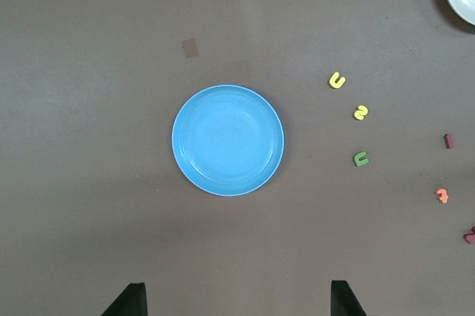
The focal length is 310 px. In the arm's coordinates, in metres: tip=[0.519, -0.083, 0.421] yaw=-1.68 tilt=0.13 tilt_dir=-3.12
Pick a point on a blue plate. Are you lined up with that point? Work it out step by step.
Blue plate: pixel (227, 130)
Spot straight below the gripper: (250, 155)
Error right in the image ≈ -0.041 m
Error up in the image ≈ 0.045 m
Image right, in the arm's axes = (cos(yaw), sin(yaw)) = (cos(-1.68), sin(-1.68)) = (-0.109, -0.994)
Image up, in the arm's axes = (-sin(yaw), cos(yaw)) = (0.994, -0.109)
Move = error right * image right + error up * image up = -0.041 * (-0.109, -0.994) + 0.045 * (0.994, -0.109) = (0.049, 0.036) m
Target = tip + move = (0.519, -0.083) + (0.049, 0.036) = (0.568, -0.047) m
Length of the move = sqrt(0.049^2 + 0.036^2) = 0.061 m
Lined up (within 0.02 m)? 0.061 >= 0.02, so no
